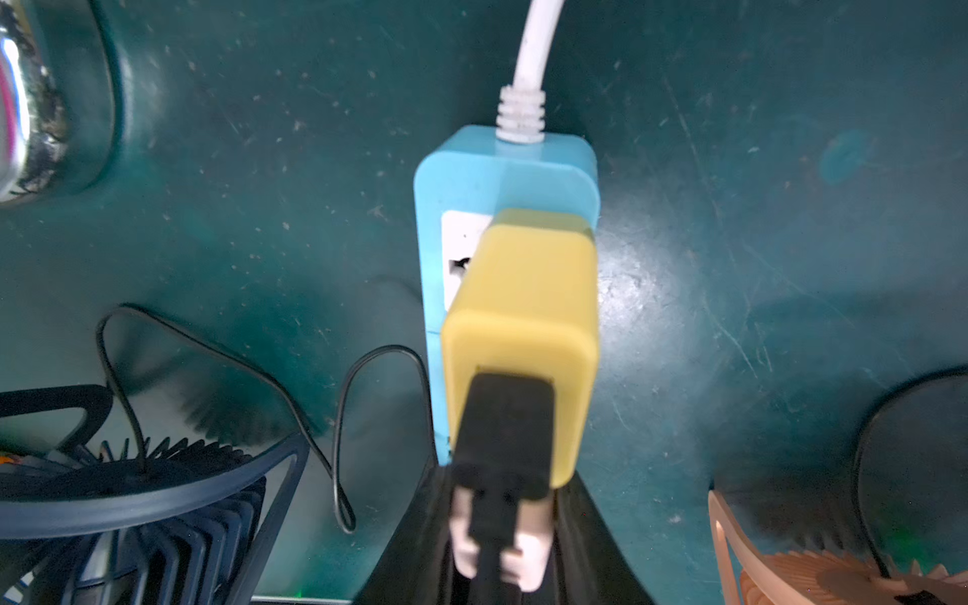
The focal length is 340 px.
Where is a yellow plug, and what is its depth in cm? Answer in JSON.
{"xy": [522, 318], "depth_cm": 5.9}
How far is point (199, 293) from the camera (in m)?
0.167
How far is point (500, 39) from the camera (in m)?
0.100
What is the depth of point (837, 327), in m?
0.130
